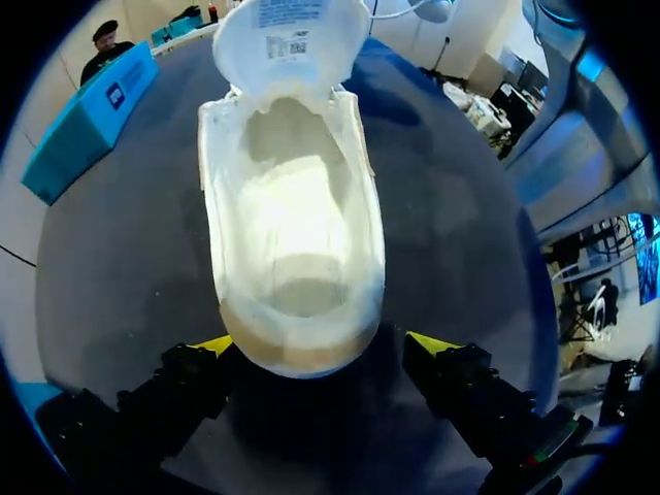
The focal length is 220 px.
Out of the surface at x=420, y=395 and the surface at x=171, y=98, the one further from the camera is the surface at x=171, y=98.
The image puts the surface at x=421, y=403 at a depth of 14.9 centimeters.
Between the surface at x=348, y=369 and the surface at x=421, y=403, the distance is 8.1 centimeters.
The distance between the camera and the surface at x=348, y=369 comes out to 15.6 centimeters.
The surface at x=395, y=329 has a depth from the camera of 16.9 centimeters.
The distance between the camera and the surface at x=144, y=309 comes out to 15.1 centimeters.
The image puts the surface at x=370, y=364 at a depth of 15.9 centimeters.
